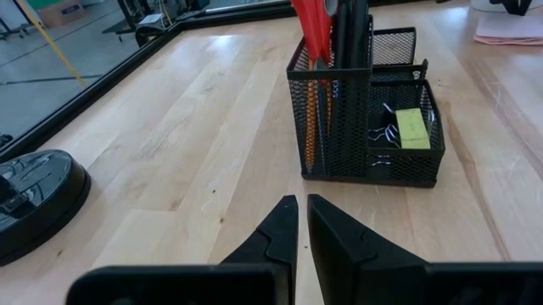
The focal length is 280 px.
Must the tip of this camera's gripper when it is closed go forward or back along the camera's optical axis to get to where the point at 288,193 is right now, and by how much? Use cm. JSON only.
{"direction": "forward", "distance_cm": 12.1}

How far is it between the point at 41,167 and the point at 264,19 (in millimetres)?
519

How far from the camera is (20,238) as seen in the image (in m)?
0.227

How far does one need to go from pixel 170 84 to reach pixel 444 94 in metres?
0.386

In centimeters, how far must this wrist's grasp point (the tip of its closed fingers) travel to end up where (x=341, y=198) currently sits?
11.7

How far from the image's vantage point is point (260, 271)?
0.035 metres

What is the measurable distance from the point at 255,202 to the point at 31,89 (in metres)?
3.930

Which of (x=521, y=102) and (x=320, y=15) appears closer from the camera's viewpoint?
(x=320, y=15)

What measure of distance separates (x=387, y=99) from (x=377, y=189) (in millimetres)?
111

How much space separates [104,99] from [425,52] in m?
0.494

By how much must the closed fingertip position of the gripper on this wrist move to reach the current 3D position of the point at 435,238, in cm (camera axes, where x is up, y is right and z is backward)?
(-3.6, 9.7, -7.0)

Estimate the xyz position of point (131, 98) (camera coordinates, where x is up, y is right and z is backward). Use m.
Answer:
(0.090, -0.225, -0.431)

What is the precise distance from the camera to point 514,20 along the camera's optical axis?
37.6 centimetres

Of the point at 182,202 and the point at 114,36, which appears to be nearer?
the point at 182,202

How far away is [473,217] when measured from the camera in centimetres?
18.6

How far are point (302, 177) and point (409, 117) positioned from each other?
111 mm

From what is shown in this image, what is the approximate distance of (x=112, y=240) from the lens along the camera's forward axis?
22.6 centimetres

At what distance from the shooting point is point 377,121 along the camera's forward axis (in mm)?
263

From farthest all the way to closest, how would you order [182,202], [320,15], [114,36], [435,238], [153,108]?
[114,36] → [153,108] → [182,202] → [320,15] → [435,238]

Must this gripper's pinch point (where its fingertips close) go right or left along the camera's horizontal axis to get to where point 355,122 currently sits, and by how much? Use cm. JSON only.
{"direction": "right", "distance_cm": 4.9}

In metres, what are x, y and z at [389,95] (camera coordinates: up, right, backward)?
(0.063, 0.120, -0.283)

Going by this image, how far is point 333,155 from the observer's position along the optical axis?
0.712 ft

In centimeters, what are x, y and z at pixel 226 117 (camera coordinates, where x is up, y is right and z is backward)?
(4.7, -5.9, -33.8)

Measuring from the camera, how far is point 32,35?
17.002 ft

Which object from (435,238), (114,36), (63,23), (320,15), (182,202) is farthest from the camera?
(63,23)

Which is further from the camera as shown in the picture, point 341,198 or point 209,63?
point 209,63

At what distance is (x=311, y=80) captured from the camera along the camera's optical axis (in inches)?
7.23
